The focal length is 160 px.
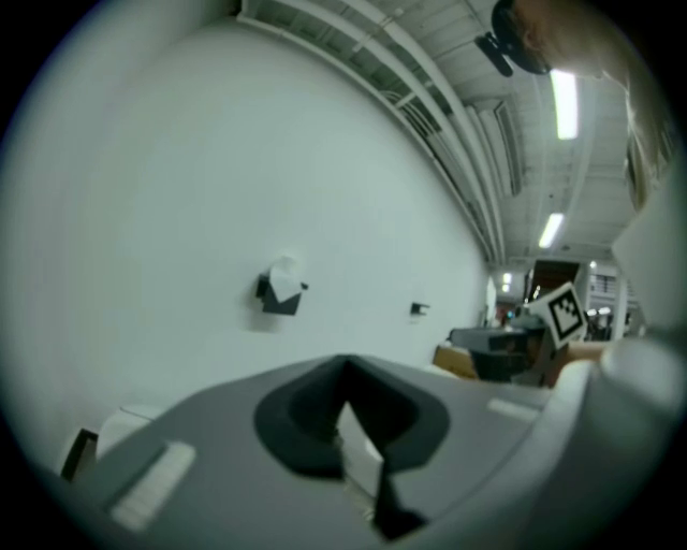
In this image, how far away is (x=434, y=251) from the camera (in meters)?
1.445

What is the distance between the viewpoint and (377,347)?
1.049m

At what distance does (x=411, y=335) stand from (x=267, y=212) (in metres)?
1.399

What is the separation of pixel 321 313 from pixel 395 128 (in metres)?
1.511

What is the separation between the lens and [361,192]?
0.863 metres

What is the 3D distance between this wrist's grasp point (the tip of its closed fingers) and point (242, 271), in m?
0.597

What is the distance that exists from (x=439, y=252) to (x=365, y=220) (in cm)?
107.0

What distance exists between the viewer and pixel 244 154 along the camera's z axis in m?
0.501

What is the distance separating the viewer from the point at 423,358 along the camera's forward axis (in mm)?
1544

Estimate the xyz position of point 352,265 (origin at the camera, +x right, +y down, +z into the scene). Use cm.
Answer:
(4.3, -4.7, 86.4)

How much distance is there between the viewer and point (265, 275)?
596 millimetres

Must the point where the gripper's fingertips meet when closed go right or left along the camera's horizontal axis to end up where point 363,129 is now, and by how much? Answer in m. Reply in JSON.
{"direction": "right", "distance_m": 0.115}

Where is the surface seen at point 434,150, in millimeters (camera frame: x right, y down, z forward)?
(883, -1220, 1245)

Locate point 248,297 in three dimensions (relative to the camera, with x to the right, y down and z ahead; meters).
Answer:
(-0.373, 0.087, 0.573)

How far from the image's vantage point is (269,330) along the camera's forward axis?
2.065 ft

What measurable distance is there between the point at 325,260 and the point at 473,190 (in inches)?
84.14

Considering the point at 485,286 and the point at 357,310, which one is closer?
the point at 357,310

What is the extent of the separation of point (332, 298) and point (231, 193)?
63.4 cm

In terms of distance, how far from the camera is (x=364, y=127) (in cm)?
84.6

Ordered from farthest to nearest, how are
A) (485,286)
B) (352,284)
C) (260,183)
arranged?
(485,286) > (352,284) > (260,183)

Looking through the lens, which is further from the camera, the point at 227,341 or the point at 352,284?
the point at 352,284

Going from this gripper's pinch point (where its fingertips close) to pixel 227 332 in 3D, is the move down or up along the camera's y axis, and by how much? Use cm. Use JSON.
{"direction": "down", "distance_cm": 17.1}

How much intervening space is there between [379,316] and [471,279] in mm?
2520

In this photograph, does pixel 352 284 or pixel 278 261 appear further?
pixel 352 284

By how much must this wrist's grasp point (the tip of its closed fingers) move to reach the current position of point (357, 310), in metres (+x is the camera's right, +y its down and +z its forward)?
(0.069, 0.156, 0.802)

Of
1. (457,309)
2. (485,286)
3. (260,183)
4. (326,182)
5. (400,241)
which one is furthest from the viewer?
(485,286)

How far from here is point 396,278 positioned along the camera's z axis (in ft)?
3.622
